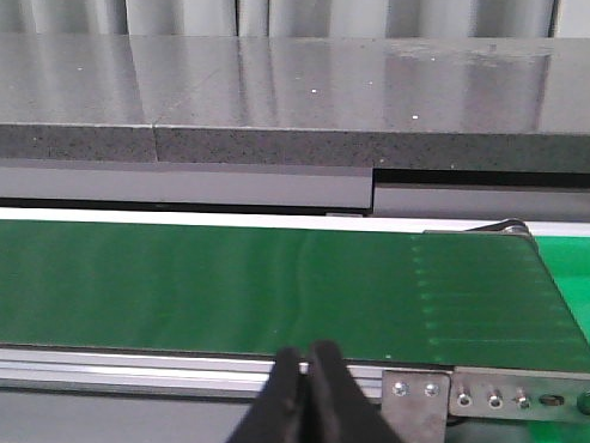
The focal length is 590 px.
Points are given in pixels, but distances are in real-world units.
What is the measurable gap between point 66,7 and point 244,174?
0.882 m

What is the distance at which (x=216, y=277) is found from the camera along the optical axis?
1.213 feet

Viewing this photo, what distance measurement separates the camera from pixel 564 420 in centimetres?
28.7

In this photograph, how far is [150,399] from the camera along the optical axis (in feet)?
1.228

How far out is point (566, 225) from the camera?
591 millimetres

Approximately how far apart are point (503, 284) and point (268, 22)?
0.975m

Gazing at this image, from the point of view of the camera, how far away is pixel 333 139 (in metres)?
0.576

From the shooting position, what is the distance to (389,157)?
57.7 cm

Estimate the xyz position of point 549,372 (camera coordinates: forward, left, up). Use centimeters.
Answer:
(28.4, -12.3, -7.3)

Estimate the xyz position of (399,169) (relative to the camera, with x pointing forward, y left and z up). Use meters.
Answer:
(0.604, -0.107, 0.053)

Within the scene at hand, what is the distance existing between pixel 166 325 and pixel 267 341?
5.8cm

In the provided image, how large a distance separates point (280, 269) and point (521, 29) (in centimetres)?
102.6

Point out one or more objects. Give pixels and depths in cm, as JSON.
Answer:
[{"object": "metal end bracket", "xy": [521, 398], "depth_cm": 28.5}]

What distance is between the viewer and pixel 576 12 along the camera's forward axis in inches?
44.07

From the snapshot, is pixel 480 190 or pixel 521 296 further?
pixel 480 190

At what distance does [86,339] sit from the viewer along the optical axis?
1.031ft

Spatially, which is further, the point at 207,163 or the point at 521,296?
the point at 207,163

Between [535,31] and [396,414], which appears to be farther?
[535,31]
